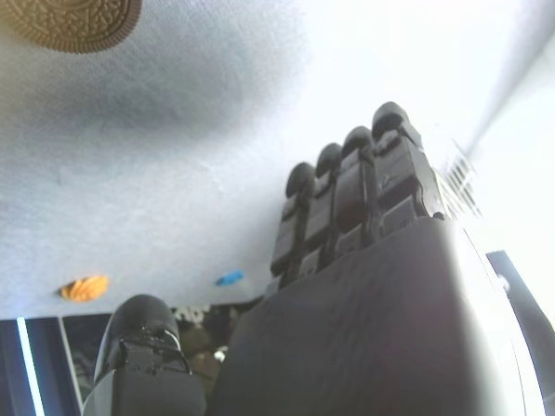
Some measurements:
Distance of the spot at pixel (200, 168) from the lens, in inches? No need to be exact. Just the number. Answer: 9
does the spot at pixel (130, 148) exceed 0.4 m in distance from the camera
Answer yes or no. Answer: No
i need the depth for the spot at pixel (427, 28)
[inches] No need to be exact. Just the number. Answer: 8
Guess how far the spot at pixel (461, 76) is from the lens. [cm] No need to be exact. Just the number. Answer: 28
